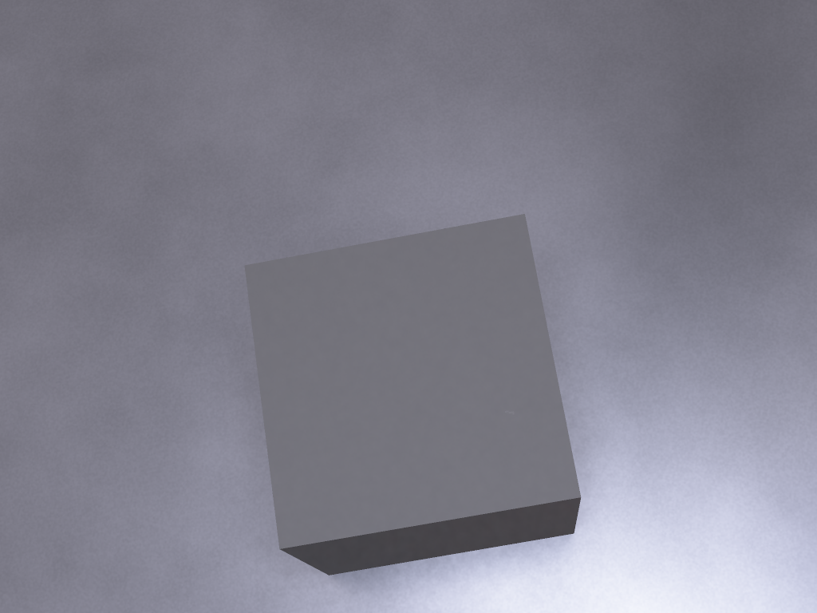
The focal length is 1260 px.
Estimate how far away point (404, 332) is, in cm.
26.3
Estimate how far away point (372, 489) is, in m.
0.254
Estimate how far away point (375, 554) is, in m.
0.285
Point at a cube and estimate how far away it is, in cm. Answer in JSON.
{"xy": [411, 398], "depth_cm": 25.8}
